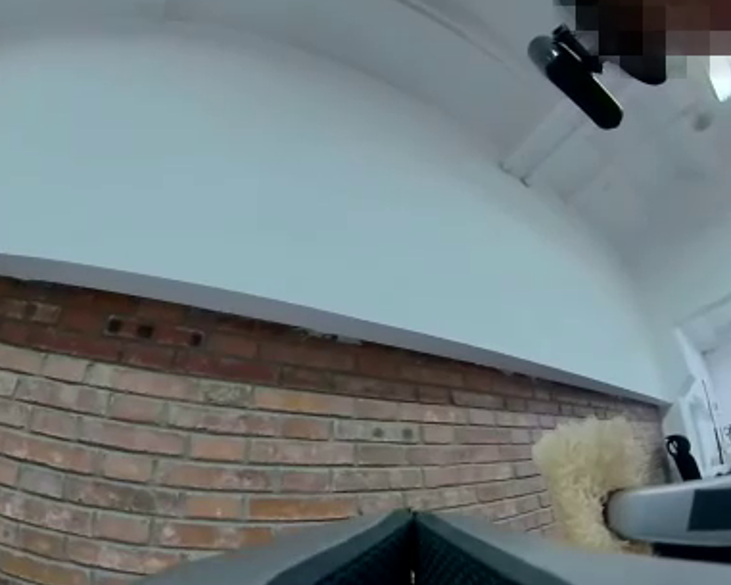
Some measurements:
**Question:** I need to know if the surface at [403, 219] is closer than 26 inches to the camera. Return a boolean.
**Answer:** False

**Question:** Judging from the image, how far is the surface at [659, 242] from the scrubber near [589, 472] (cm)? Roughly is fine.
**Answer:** 358 centimeters.

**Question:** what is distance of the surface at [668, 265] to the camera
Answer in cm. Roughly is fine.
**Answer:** 201 centimeters.

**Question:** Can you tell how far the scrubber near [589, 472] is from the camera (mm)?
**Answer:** 94 millimeters.

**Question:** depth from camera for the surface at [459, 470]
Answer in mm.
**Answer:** 685 millimeters.

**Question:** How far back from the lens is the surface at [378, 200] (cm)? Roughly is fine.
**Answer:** 97 centimeters.

